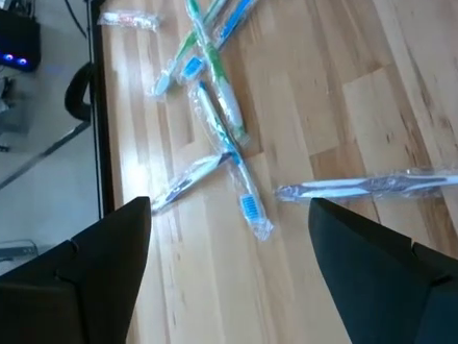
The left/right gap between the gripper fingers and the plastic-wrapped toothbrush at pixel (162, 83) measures 0.066 m left.
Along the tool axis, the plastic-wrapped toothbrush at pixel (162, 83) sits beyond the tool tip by 0.347 m.
